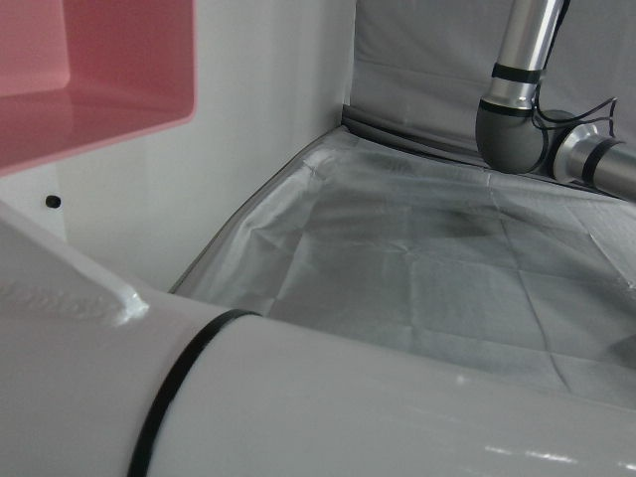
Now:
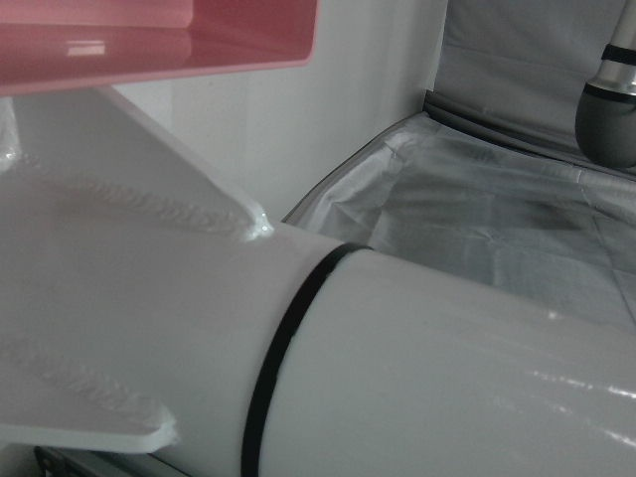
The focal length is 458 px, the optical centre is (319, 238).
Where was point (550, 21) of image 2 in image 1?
[451, 36]
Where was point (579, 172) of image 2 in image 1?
[489, 175]
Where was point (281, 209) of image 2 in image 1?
[197, 243]
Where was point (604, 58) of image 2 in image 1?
[494, 75]
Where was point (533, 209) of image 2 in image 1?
[446, 217]
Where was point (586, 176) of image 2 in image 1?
[495, 178]
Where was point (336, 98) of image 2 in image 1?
[246, 127]
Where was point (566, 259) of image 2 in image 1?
[477, 265]
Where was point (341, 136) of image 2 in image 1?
[256, 162]
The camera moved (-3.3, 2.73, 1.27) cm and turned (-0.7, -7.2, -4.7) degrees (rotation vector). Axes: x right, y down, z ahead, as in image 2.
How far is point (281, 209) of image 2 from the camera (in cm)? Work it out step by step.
Match in image 1: (197, 243)
Lens distortion: small
Without the rotation = (197, 243) rotated by (0.7, 7.2, 4.7) degrees = (257, 230)
Parallax in x = 257 - 281 = -24 px
Pixels from centre = 257 - 319 = -62 px
Depth = (focal length * move right - pixels from centre * move ahead) / parallax = (458 * (-3.3) - (-62) * 1.27) / (-24) = (-1511.4 - (-78.74)) / (-24) = -1432.66 / (-24) = 59.7 cm
